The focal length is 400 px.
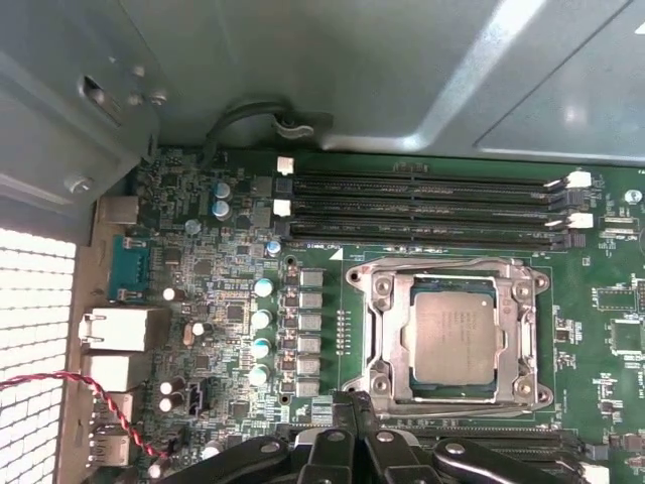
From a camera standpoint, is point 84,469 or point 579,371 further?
point 579,371

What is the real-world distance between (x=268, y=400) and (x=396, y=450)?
0.109 meters

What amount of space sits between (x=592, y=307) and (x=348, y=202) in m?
0.135

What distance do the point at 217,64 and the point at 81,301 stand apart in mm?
110

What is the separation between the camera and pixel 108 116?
0.414ft

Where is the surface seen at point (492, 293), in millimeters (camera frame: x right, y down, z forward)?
(84, 23, 194)

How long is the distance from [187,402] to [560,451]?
0.575 ft

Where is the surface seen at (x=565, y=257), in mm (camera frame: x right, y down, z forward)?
(126, 5, 204)

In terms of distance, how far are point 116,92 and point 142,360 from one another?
11.3 centimetres

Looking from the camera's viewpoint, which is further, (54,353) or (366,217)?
(366,217)

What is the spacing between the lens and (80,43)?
0.109 metres

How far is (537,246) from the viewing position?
201 millimetres

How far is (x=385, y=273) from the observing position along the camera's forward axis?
7.72 inches

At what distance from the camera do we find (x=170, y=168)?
0.665ft

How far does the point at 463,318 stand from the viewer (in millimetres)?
190

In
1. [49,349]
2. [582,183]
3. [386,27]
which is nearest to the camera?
[386,27]

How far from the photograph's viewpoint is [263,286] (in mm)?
189

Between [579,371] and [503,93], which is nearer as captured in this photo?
[503,93]

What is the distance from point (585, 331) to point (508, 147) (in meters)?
0.100

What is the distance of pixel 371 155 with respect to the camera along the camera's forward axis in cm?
20.7

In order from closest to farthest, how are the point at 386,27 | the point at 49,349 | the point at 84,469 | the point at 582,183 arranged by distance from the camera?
the point at 386,27, the point at 49,349, the point at 84,469, the point at 582,183

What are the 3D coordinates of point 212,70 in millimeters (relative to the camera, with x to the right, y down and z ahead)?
(-39, -63, 141)

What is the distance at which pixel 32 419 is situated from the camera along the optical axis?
13.8 cm
